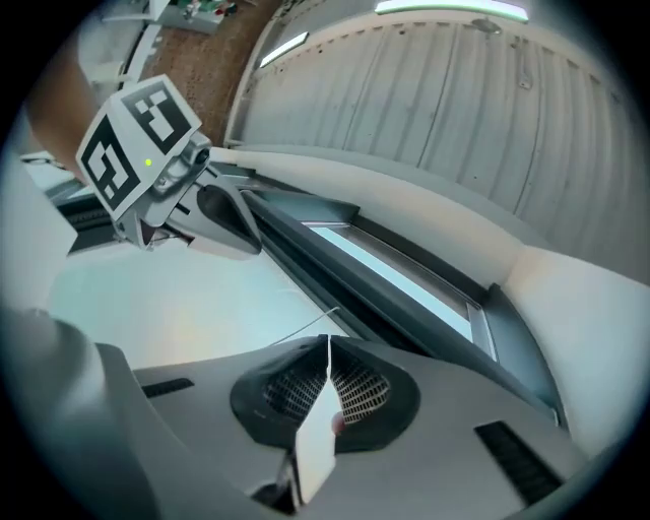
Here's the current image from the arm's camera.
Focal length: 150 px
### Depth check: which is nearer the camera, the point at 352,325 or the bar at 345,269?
The point at 352,325 is closer.

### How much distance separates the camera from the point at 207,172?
12.5 cm or so.

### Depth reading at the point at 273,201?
About 50.4 cm from the camera.

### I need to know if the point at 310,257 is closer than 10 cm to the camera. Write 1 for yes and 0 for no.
0

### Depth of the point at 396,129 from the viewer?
The camera is 90.9 cm from the point at 396,129.

